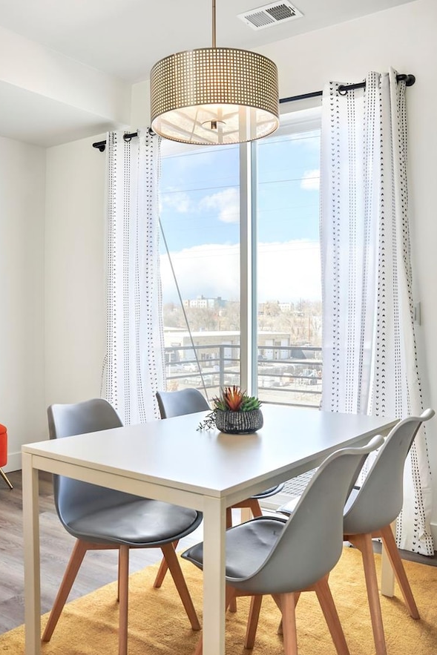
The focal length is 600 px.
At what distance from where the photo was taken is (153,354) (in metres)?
4.09

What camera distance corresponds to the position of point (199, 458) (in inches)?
72.9

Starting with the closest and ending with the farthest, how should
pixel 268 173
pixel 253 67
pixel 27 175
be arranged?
1. pixel 253 67
2. pixel 268 173
3. pixel 27 175

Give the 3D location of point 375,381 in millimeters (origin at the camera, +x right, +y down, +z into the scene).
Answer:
(811, 281, 3100)

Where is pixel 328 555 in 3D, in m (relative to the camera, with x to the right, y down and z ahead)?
(0.30, 0.63, 1.65)

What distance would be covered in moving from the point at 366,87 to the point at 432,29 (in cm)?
42

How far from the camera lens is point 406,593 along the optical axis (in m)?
2.28

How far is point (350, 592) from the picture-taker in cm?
253

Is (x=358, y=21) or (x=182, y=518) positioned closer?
(x=182, y=518)

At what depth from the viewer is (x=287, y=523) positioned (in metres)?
1.52

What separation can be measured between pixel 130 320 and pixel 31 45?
1.82 metres

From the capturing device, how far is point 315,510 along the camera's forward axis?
1.55 meters

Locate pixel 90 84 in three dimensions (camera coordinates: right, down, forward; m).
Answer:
(-0.86, -1.64, 4.03)

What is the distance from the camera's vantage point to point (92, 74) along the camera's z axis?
4042 mm

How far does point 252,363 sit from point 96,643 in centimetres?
207

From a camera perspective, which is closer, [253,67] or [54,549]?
[253,67]

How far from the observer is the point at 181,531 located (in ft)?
6.76

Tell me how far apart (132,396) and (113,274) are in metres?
0.86

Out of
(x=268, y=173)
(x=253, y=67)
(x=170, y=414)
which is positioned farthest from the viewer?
(x=268, y=173)

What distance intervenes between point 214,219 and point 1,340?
1.91 metres

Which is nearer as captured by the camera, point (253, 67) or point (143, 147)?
point (253, 67)

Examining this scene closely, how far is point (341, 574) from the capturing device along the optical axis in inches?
107

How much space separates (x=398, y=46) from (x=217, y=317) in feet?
6.43
